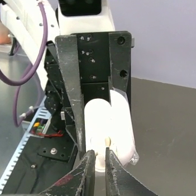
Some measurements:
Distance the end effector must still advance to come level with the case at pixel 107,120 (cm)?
3.9 centimetres in the pointing direction.
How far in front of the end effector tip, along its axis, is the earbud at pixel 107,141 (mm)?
Around 19 millimetres to go.
